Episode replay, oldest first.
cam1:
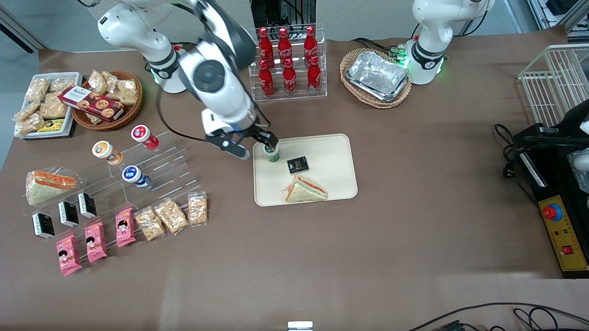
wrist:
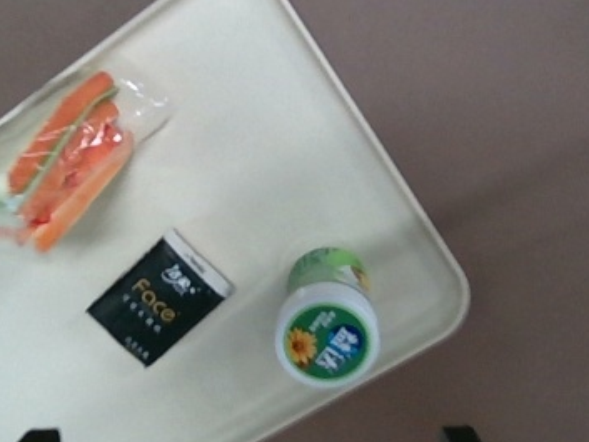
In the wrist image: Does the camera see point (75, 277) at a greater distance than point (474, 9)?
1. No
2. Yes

2

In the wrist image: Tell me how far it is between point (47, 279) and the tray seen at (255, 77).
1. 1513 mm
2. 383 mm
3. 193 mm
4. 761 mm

3

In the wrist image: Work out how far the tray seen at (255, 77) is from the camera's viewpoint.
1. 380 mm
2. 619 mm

1

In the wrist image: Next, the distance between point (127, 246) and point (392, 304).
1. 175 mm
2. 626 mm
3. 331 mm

1

